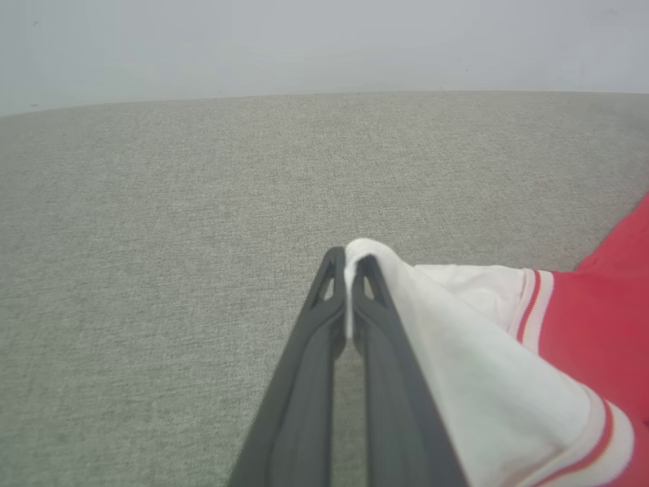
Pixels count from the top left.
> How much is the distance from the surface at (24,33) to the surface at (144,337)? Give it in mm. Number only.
528
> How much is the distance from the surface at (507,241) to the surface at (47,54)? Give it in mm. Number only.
623
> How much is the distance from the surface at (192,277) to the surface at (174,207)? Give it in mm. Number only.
63
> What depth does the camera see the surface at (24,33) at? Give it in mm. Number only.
448
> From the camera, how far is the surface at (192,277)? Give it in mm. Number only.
193
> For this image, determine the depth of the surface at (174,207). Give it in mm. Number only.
231
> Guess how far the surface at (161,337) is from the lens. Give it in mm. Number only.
172
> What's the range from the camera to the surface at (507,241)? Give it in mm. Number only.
201
